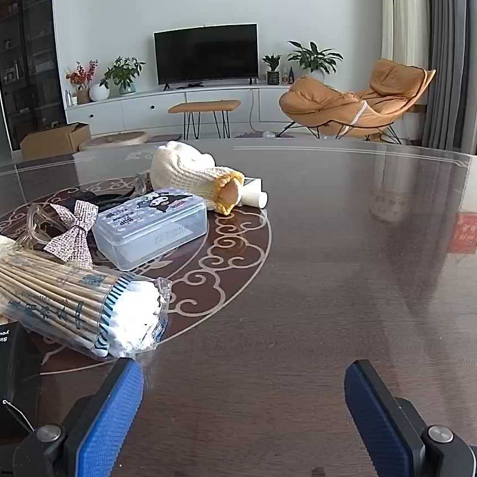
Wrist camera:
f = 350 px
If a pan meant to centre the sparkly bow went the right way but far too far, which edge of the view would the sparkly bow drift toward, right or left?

right

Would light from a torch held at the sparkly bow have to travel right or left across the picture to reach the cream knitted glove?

right

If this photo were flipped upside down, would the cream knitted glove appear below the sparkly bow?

yes

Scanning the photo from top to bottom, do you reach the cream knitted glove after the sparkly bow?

no

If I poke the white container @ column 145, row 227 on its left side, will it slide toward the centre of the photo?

yes

